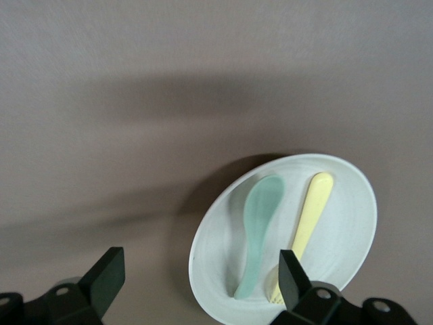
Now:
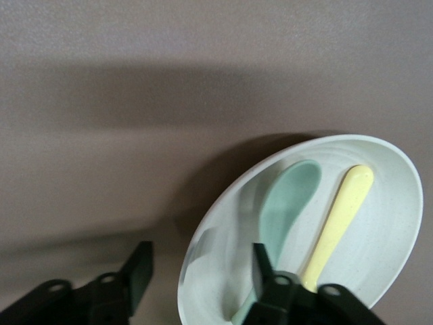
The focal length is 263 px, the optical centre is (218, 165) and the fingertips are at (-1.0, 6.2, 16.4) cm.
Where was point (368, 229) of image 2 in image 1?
[339, 221]
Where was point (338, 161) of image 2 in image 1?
[303, 171]
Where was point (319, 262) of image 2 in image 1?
[299, 248]
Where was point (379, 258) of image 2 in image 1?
[351, 243]
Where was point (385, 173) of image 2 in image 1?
[343, 177]
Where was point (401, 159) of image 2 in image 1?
[351, 170]
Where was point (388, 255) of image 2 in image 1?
[357, 241]
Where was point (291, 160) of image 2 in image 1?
[265, 173]
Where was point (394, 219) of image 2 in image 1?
[358, 211]
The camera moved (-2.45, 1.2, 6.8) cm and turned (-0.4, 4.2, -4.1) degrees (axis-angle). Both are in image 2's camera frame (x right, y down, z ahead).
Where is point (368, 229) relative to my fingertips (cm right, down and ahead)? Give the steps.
In image 1: (339, 221)
Lens distortion: small
Without the rotation = (339, 221) rotated by (0.4, -4.2, 4.1) degrees = (312, 225)
Disparity in x = 312 - 368 = -56 px
Pixels from centre = 312 - 218 = 94 px
Depth = (focal length * move right - pixels from centre * move ahead) / disparity = (263 * (-2.45) - 94 * 6.8) / (-56) = (-644.35 - 639.2) / (-56) = -1283.55 / (-56) = 22.9 cm
Right of the camera = (x - centre x) * depth / focal length = (368 - 218) * 22.9 / 263 = 13.1 cm
Down from the camera = (y - centre y) * depth / focal length = (229 - 165) * 22.9 / 263 = 5.6 cm
From the fingertips = (right, down, depth) - fingertips = (13.1, 5.6, 22.9) - (-1.0, 6.2, 16.4) = (14.1, -0.6, 6.5) cm
Between the fingers? no
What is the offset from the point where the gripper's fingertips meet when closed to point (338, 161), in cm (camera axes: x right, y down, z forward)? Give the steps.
In image 1: (303, 171)
Lens distortion: small
Without the rotation = (303, 171) rotated by (0.4, -4.2, 4.1) degrees = (282, 174)
Disparity in x = 282 - 338 = -56 px
Pixels from centre = 282 - 218 = 64 px
Depth = (focal length * move right - pixels from centre * move ahead) / disparity = (263 * (-2.45) - 64 * 6.8) / (-56) = (-644.35 - 435.2) / (-56) = -1079.55 / (-56) = 19.3 cm
Right of the camera = (x - centre x) * depth / focal length = (338 - 218) * 19.3 / 263 = 8.8 cm
Down from the camera = (y - centre y) * depth / focal length = (161 - 165) * 19.3 / 263 = -0.3 cm
From the fingertips = (right, down, depth) - fingertips = (8.8, -0.3, 19.3) - (-1.0, 6.2, 16.4) = (9.8, -6.5, 2.9) cm
Between the fingers? no
